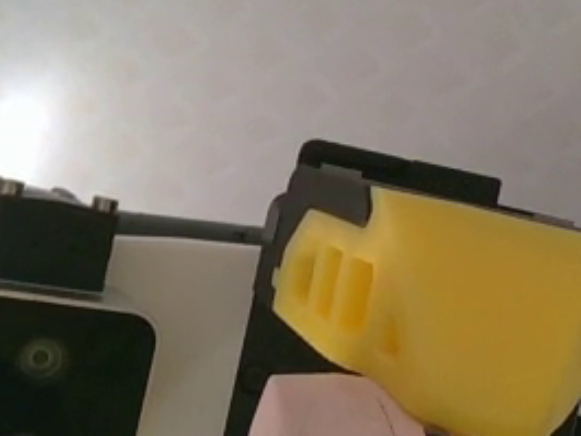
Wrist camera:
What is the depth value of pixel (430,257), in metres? 0.105 metres
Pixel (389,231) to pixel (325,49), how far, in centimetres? 61.0 centimetres
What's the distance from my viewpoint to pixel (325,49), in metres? 0.706 metres
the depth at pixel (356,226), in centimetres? 12.3 centimetres
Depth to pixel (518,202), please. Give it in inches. 29.7 inches
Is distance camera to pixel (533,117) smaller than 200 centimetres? yes
